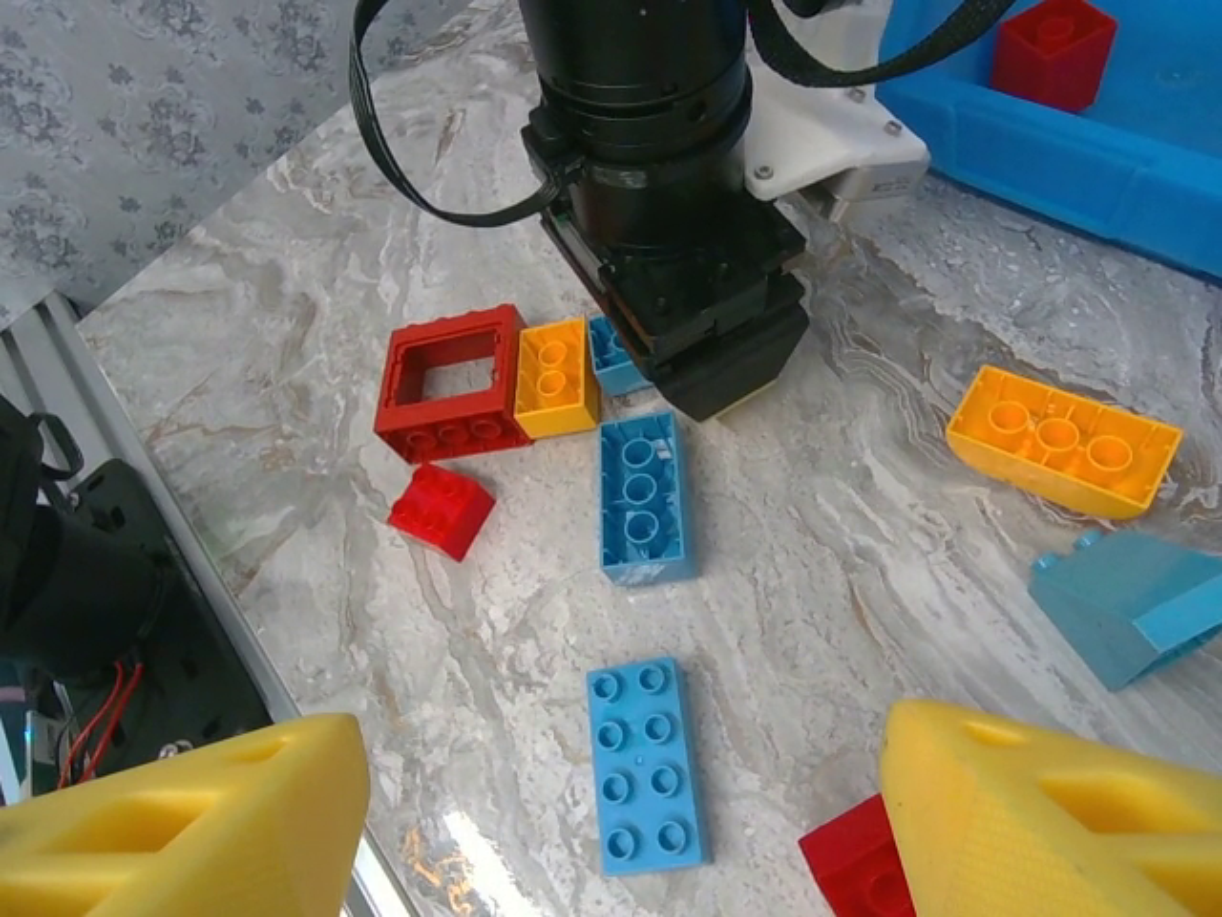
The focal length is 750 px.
Prompt: Sweeping a ruler's edge bottom-to-top across the picture, which object does it meet first, the orange lego at <1058, 440> or the flat light blue lego at <644, 765>?
Response: The flat light blue lego

Prompt: For someone standing across from the camera and looking straight back at it, is the small red lego at <443, 511> to the right or left of the orange lego at <1058, 440>?
Response: Right

Prompt: Which direction word would mislead someone about where the flat light blue lego at <644, 765> is relative to the orange lego at <1058, 440>, right or left?
Response: Right

Prompt: From the camera's viewpoint, should the long blue lego at <644, 493> be moved left or right to close the sideways gap to the small red lego at <443, 511>?
Response: Left

